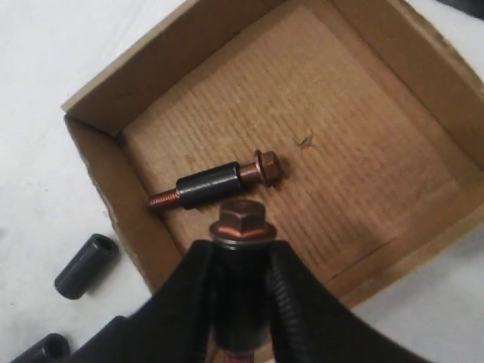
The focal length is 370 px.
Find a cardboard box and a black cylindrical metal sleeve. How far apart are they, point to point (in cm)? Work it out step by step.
Cardboard box: at (350, 87), depth ~ 19.7 cm
Black cylindrical metal sleeve: at (100, 251), depth ~ 20.5 cm
Offset in the image plane ~ 16.2 cm
Depth offset = 20.5 - 19.7 = 0.8 cm
Distance = sqrt(offset in the image plane**2 + depth offset**2) = sqrt(16.2**2 + 0.8**2) = 16.2 cm
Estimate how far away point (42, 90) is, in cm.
25.1
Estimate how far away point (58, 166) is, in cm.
23.7
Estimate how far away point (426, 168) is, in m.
0.181
